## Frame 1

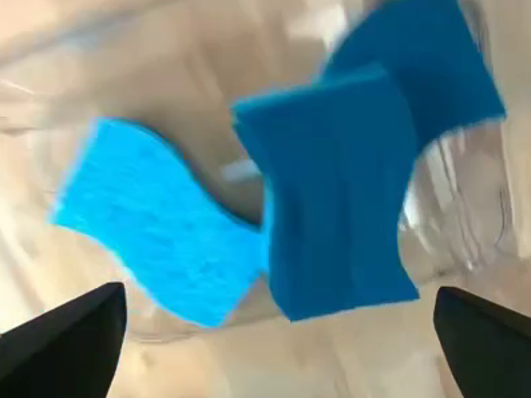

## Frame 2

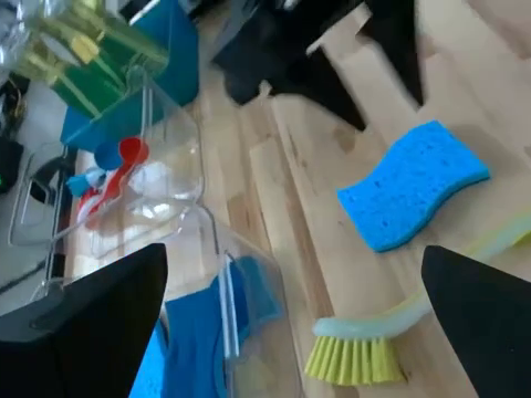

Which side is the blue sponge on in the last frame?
right
